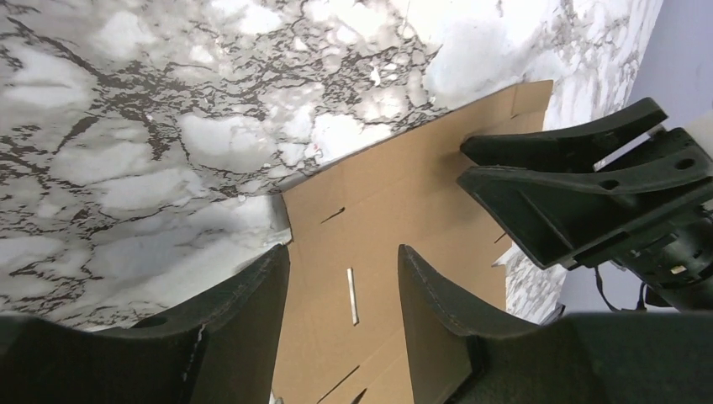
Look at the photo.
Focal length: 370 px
The camera sees the cardboard seen at (x=384, y=201) at a depth of 225 mm.
The lateral move that lines the hand up with the cardboard seen at (x=384, y=201) is 23 mm to the right.
